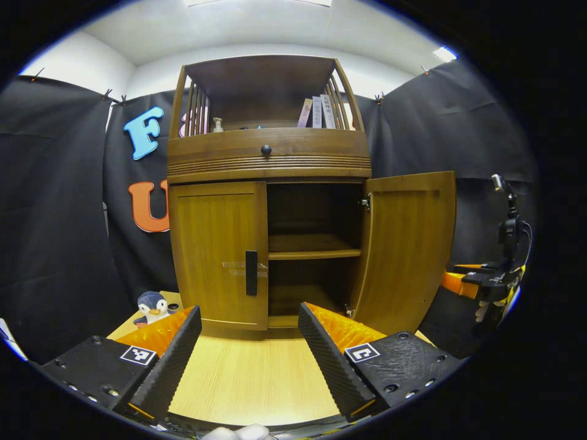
### Please compute the straight-line distance between point (413,228) and point (194,133). Report lengths in mm. Tell me briefly.
Going straight from point (413,228) to point (194,133) covers 717 millimeters.

### Which is at a greater distance from the camera, point (232,249) or point (413,228)? Tell me briefly.
Of point (232,249) and point (413,228), the more remote from the camera is point (232,249).

### What's the distance to point (194,133) from the camera position in mm? Tell me briefly.
The estimated depth of point (194,133) from the camera is 565 millimeters.

### For this image, determine the depth of point (150,311). Report lengths in mm. Tell me briefly.
Measured from the camera, point (150,311) is 413 millimeters away.

